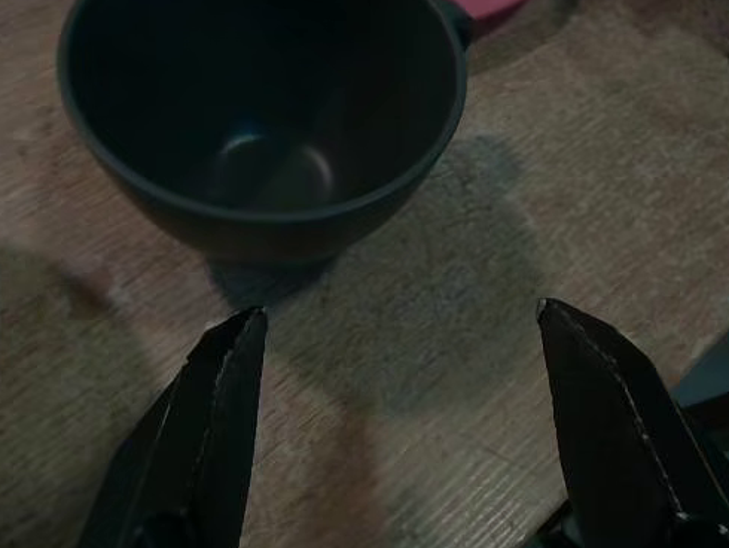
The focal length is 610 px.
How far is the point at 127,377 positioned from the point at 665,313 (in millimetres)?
176

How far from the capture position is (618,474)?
3.10 inches

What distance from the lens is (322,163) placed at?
202mm

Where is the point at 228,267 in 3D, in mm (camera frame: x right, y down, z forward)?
(-43, -2, 189)

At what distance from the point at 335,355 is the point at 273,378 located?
0.78 inches

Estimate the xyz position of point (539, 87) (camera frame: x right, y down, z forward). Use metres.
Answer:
(0.071, -0.076, 0.243)

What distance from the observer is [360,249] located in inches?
7.81

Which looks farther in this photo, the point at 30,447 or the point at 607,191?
the point at 607,191

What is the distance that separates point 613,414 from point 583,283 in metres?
0.134

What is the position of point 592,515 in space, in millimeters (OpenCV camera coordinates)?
(31, 33, 85)

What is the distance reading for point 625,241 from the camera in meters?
0.218

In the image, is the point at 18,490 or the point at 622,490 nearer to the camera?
the point at 622,490

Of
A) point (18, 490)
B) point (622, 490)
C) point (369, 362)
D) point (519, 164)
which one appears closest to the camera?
point (622, 490)

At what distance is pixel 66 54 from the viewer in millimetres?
133

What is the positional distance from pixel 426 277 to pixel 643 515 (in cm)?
13.0

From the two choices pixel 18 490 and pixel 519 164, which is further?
pixel 519 164

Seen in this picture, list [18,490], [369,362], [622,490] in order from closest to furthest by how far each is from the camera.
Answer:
[622,490]
[18,490]
[369,362]

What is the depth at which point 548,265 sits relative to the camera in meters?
0.208

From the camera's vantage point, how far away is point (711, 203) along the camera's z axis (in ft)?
0.765

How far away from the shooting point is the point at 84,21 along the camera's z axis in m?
0.140

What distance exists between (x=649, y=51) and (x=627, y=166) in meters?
0.069

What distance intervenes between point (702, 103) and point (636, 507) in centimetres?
23.6

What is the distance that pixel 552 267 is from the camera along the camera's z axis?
0.209 meters
